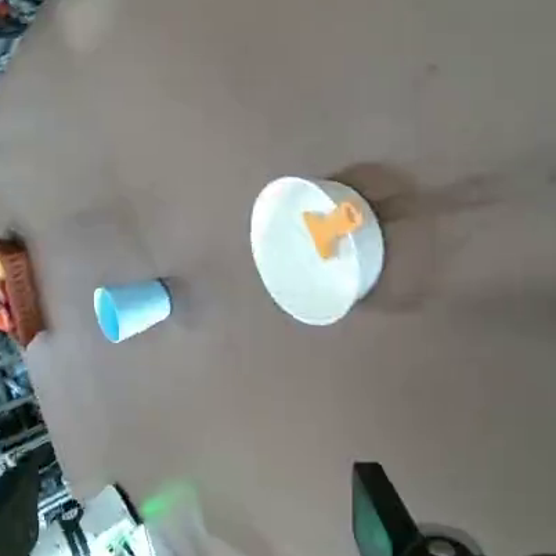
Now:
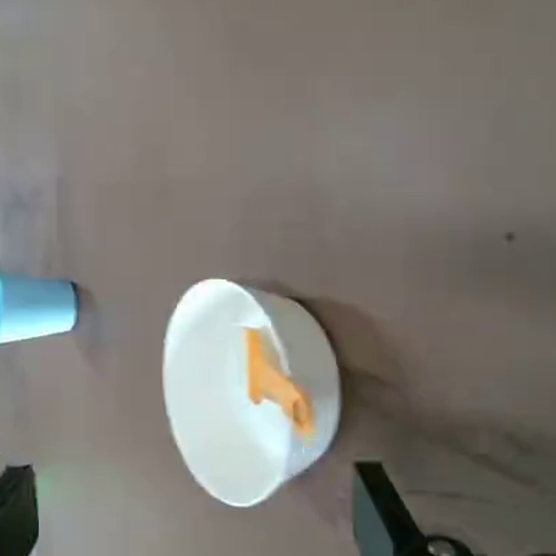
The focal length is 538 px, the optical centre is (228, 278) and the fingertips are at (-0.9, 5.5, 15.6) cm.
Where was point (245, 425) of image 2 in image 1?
[322, 277]
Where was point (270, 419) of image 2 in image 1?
[340, 268]
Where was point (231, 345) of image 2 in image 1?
[296, 230]
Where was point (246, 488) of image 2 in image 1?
[335, 306]
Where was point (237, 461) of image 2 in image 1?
[321, 296]
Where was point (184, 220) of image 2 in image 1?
[232, 174]
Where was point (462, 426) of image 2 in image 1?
[455, 192]
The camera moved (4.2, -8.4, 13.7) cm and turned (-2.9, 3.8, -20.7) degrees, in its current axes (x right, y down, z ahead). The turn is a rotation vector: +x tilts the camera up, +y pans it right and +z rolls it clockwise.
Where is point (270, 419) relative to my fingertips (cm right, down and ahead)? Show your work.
Same point in image 1: (340, 268)
Lens distortion: small
Without the rotation = (340, 268) rotated by (2.9, -3.8, 20.7) degrees = (305, 275)
Parallax in y = 275 − 419 = -144 px
Pixels from centre = 275 − 278 = -3 px
Depth = (focal length × move down − pixels from centre × move ahead) / parallax = (538 × (-8.4) − (-3) × 13.7) / (-144) = (-4519.2 − (-41.1)) / (-144) = -4478.1 / (-144) = 31.1 cm
Right of the camera = (x − centre x) × depth / focal length = (270 − 228) × 31.1 / 538 = 2.4 cm
Down from the camera = (y − centre y) × depth / focal length = (419 − 278) × 31.1 / 538 = 8.2 cm
From the fingertips = (right, down, depth) − fingertips = (2.4, 8.2, 31.1) − (-0.9, 5.5, 15.6) = (3.3, 2.7, 15.5) cm
Is that point where the fingertips would close? no
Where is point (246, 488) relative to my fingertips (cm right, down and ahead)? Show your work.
Same point in image 1: (335, 306)
Lens distortion: small
Without the rotation = (335, 306) rotated by (2.9, -3.8, 20.7) degrees = (287, 308)
Parallax in y = 308 − 488 = -180 px
Pixels from centre = 308 − 278 = 30 px
Depth = (focal length × move down − pixels from centre × move ahead) / parallax = (538 × (-8.4) − 30 × 13.7) / (-180) = (-4519.2 − 411) / (-180) = -4930.2 / (-180) = 27.4 cm
Right of the camera = (x − centre x) × depth / focal length = (246 − 228) × 27.4 / 538 = 0.9 cm
Down from the camera = (y − centre y) × depth / focal length = (488 − 278) × 27.4 / 538 = 10.7 cm
From the fingertips = (right, down, depth) − fingertips = (0.9, 10.7, 27.4) − (-0.9, 5.5, 15.6) = (1.8, 5.2, 11.8) cm
Is that point where the fingertips would close? no
